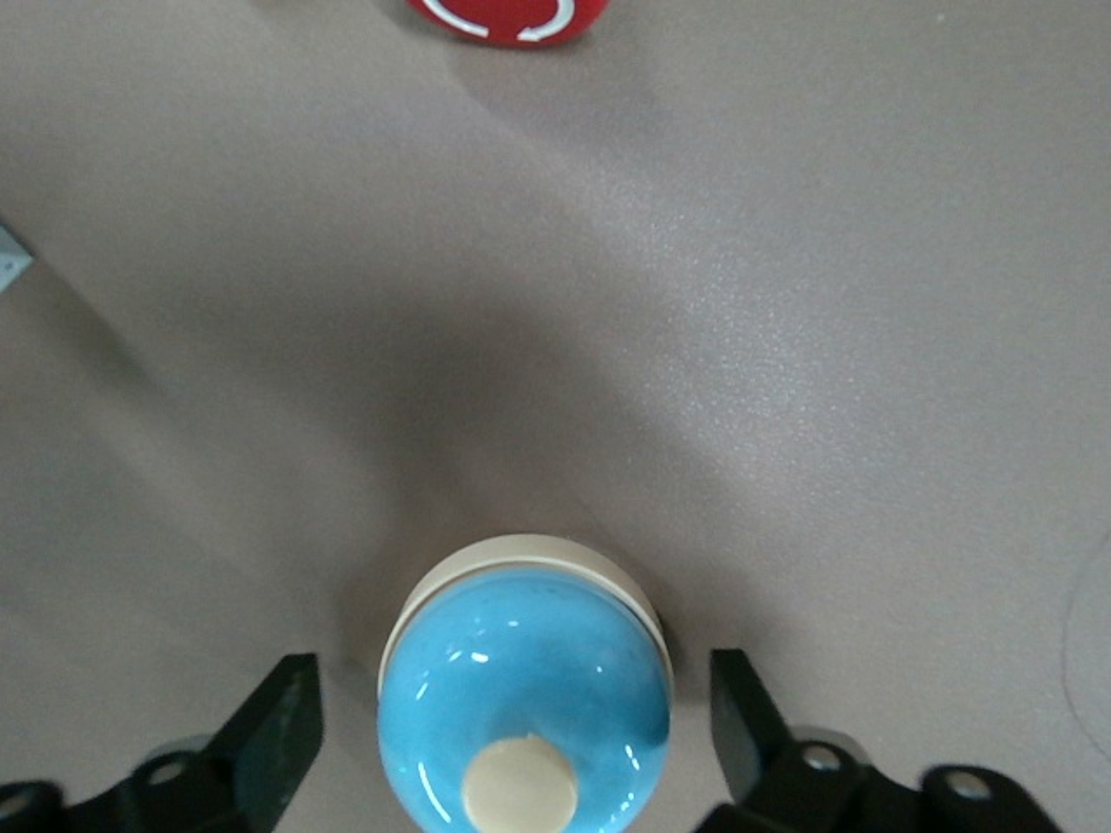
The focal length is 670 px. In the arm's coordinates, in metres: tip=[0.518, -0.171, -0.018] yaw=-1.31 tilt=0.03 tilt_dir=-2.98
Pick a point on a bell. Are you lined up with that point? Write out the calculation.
Bell: pixel (526, 695)
Where the gripper would land: (515, 663)
Offset right in the image ≈ 0.005 m
Offset up in the image ≈ 0.020 m (measured in the arm's xy plane; from this camera angle, the point appears below the landing spot)
Image right, in the arm's axes = (cos(yaw), sin(yaw)) = (cos(-1.31), sin(-1.31)) = (0.258, -0.966)
Image up, in the arm's axes = (-sin(yaw), cos(yaw)) = (0.966, 0.258)
Move = offset right × image right + offset up × image up = 0.005 × (0.258, -0.966) + 0.020 × (0.966, 0.258) = (0.021, 0.000) m
Goal = tip + move = (0.518, -0.171) + (0.021, 0.000) = (0.539, -0.171) m
Length of the move = √(0.021² + 0.000²) = 0.021 m
Lined up (within 0.02 m)? 0.021 ≥ 0.02, so no
